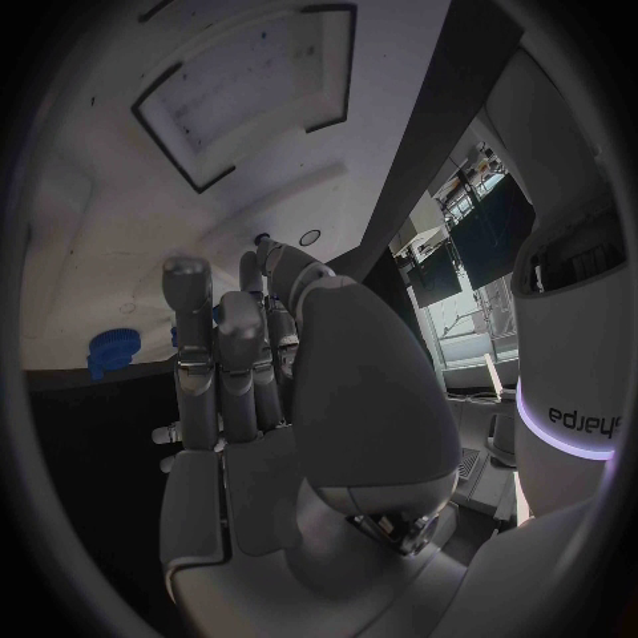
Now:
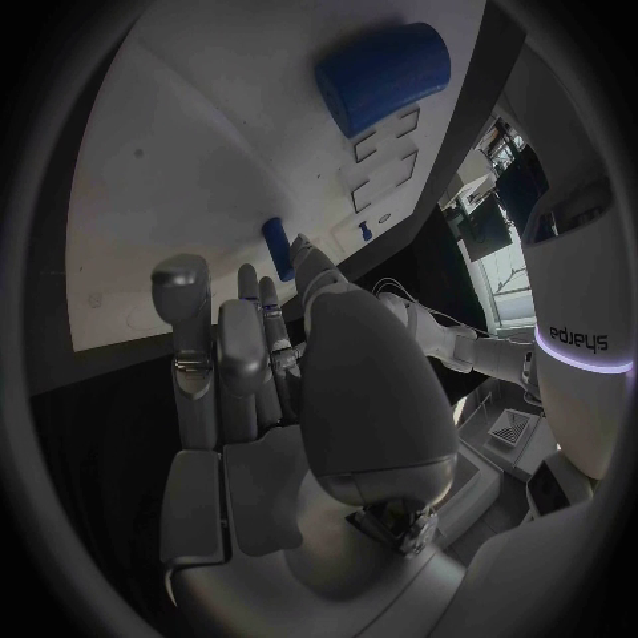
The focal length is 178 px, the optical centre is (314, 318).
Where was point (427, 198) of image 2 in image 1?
[380, 229]
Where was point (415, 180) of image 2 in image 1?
[365, 173]
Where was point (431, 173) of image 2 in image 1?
[392, 175]
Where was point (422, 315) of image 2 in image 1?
hidden
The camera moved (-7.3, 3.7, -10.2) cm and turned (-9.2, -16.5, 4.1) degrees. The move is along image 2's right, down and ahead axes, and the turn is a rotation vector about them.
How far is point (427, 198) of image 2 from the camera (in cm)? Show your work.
Same point in image 1: (380, 229)
Lens distortion: too large to triangulate
Estimated depth ≈ 29.0 cm
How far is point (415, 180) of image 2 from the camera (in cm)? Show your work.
Same point in image 1: (365, 173)
Lens distortion: too large to triangulate
Estimated depth ≈ 19.2 cm
